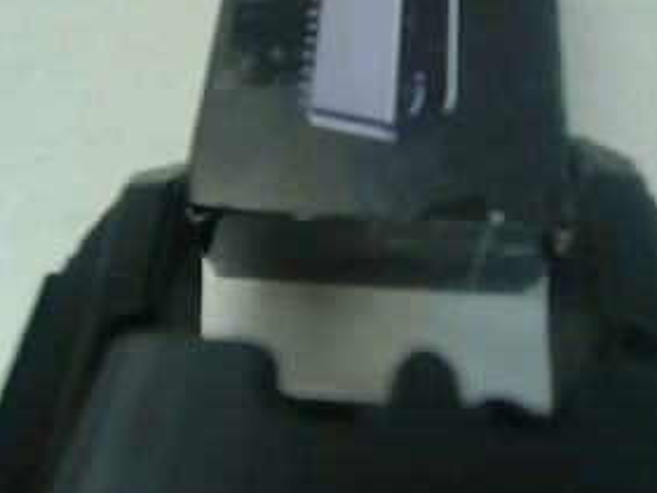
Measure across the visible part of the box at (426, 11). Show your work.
Actual size ≈ 5.2 cm
Edges: (223, 4), (556, 17)
Size in the image = √((556 − 223)² + (17 − 4)²) = 333 px
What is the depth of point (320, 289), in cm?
13.3
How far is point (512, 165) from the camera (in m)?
0.095
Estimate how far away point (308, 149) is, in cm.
9.6
